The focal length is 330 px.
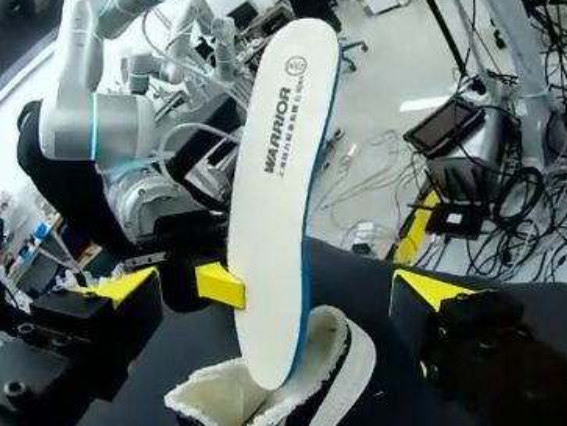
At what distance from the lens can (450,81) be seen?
1762 millimetres

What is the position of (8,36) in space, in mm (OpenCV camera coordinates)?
(-3773, -2187, 2810)

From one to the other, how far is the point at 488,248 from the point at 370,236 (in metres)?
0.581

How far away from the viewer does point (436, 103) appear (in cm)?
171.9

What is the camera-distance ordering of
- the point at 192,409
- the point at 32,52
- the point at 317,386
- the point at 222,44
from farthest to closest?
the point at 32,52
the point at 222,44
the point at 317,386
the point at 192,409

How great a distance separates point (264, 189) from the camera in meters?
0.197

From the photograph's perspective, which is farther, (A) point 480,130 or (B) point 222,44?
(B) point 222,44

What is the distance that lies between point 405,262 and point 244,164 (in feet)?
3.514

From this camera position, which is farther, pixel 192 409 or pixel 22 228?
pixel 22 228

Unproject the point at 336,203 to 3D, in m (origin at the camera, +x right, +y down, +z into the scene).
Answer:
(0.279, -0.047, 1.730)

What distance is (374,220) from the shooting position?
1.471m

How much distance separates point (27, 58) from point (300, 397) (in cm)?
501.5

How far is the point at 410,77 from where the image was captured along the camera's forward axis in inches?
82.62

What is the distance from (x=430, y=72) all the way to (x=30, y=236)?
5.047 meters

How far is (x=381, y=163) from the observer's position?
1703 mm

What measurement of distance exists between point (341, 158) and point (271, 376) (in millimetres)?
1858

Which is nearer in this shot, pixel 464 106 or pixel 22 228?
pixel 464 106

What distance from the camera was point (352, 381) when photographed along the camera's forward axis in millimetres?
248

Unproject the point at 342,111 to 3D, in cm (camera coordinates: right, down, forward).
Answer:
(45.0, -75.5, 236.9)

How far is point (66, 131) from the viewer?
33.9 centimetres

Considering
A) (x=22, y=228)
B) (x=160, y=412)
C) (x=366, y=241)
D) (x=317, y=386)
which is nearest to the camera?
(x=317, y=386)

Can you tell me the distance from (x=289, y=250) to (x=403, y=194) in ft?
4.556

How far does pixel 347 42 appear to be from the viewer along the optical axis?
3.241 meters
